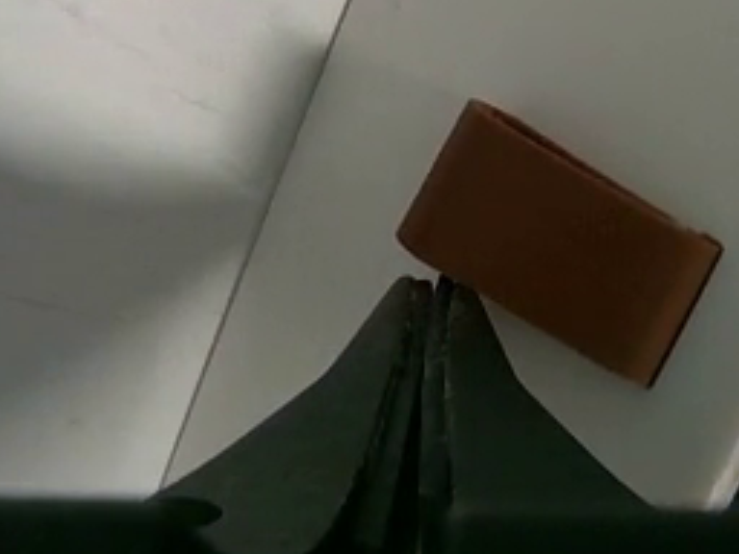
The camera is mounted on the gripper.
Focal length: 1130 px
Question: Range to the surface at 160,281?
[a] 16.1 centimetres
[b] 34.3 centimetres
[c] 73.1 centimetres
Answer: a

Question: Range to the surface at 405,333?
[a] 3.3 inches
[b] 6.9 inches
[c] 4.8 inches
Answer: c

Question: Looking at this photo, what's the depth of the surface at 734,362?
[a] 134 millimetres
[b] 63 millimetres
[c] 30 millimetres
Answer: a

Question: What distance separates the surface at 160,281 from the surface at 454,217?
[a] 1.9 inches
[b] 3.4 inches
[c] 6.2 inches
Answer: a

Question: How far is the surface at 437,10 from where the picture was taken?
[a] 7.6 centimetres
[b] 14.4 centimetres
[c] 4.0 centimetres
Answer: b

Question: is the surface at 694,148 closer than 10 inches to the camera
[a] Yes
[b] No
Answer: a

